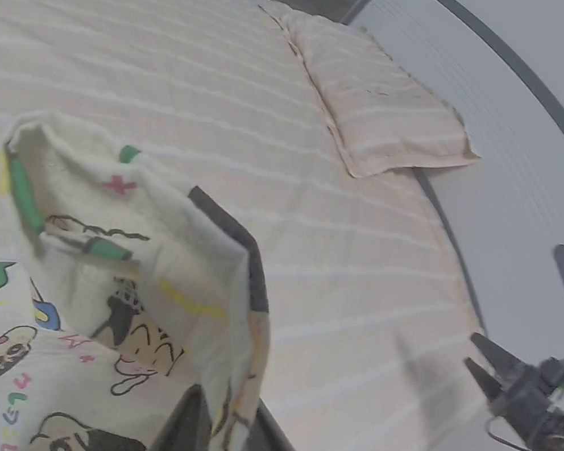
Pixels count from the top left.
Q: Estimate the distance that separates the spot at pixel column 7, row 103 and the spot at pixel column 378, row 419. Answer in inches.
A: ~24.0 in.
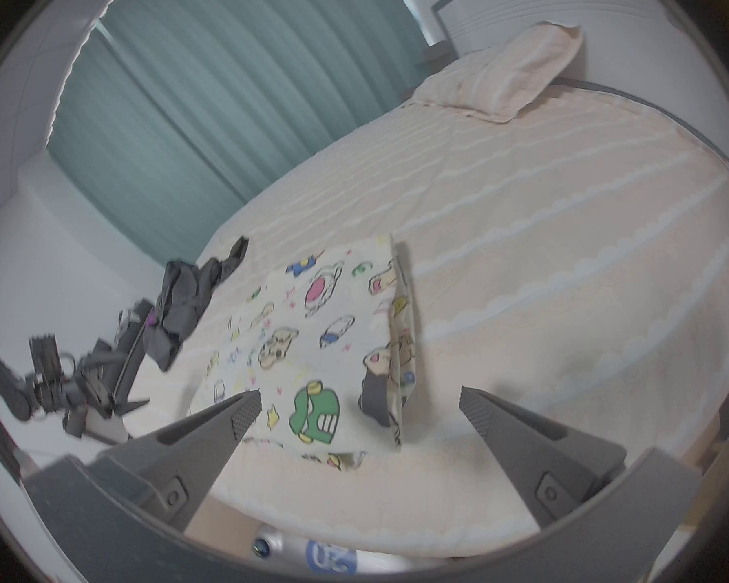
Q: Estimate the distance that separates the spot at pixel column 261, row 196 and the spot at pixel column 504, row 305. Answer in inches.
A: ~53.0 in.
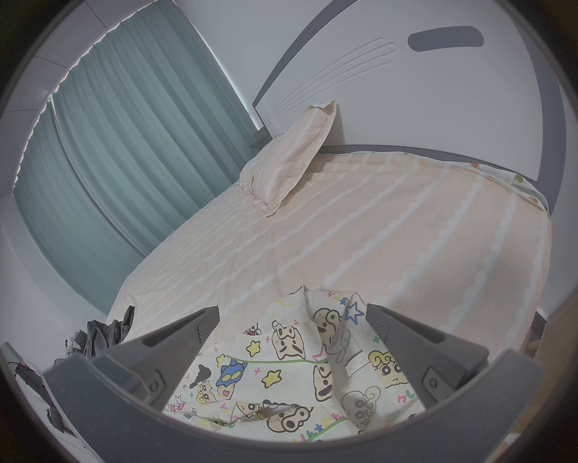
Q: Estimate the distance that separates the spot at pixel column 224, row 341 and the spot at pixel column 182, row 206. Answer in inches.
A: ~60.9 in.
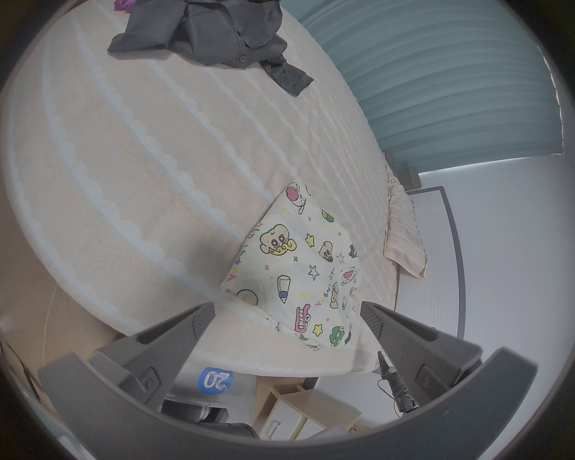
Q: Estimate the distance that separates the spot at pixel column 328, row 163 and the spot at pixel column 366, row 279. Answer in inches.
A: ~15.7 in.
